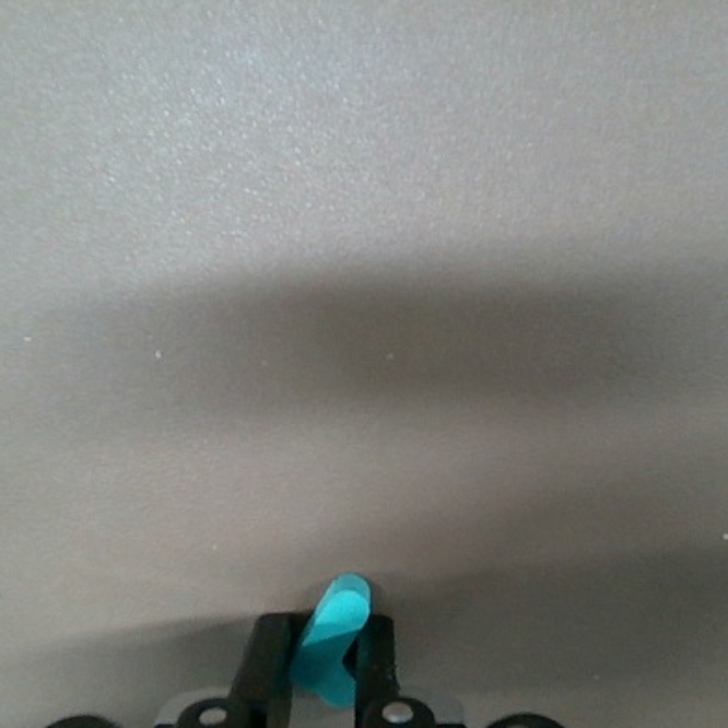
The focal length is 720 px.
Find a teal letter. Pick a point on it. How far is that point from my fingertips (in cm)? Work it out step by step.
Where the fingertips would meet: at (321, 659), depth ≈ 16.4 cm
Teal letter: at (332, 640), depth ≈ 15.0 cm
Forward = object depth - fingertip depth = 15.0 - 16.4 = -1.4 cm
Right of the fingertips ≈ 0.3 cm
Down from the fingertips ≈ -0.9 cm
Distance = √(forward² + right² + down²) = √((-1.4)² + 0.3² + (-0.9)²) = 1.7 cm
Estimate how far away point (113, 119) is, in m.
0.135
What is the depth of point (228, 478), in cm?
15.0
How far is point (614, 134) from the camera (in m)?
0.135
